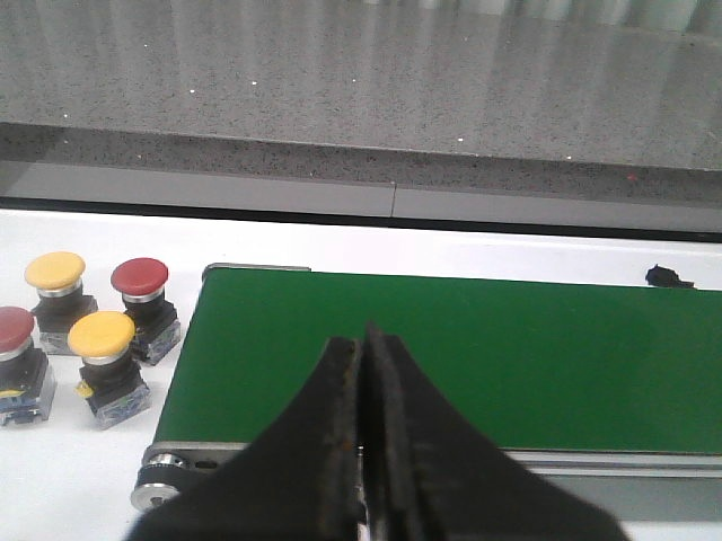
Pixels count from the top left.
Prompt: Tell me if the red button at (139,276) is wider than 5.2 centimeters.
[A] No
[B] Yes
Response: A

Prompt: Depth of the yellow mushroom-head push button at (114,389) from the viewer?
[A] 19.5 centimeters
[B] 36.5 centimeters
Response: B

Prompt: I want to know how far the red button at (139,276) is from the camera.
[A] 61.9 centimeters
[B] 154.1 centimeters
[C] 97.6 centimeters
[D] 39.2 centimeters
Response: D

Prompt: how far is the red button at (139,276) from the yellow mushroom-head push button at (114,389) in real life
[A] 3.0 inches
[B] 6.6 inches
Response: A

